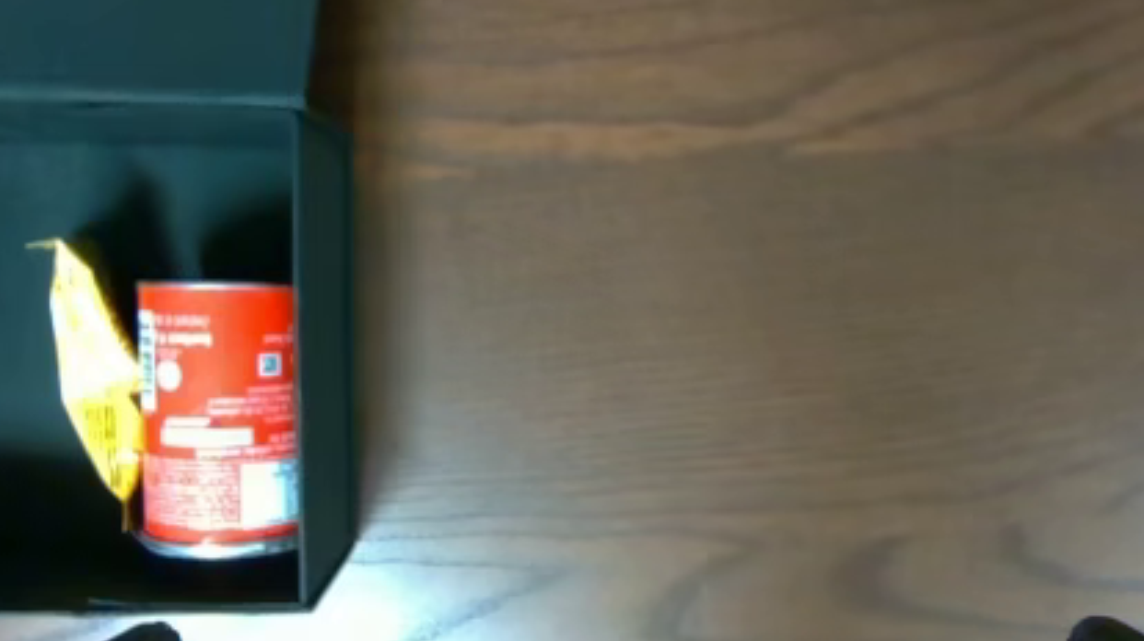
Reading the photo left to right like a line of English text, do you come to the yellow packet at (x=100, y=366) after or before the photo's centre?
Before.
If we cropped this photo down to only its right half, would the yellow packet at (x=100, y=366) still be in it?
No.
